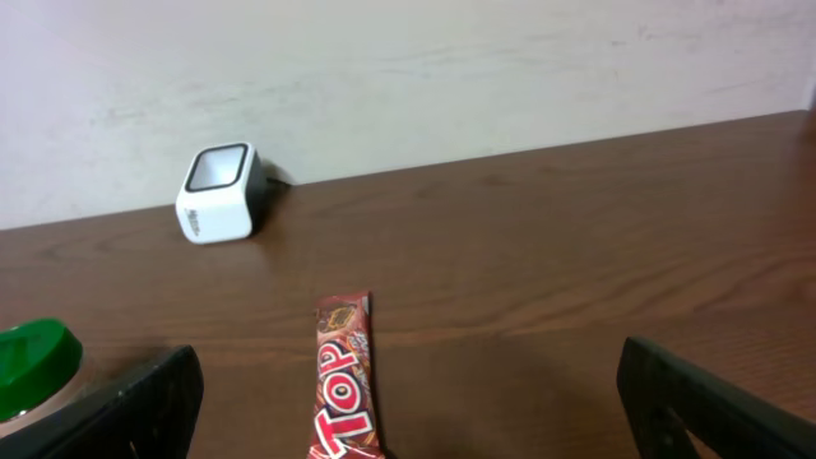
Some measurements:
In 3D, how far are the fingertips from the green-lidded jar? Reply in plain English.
That's about 0.265 m.
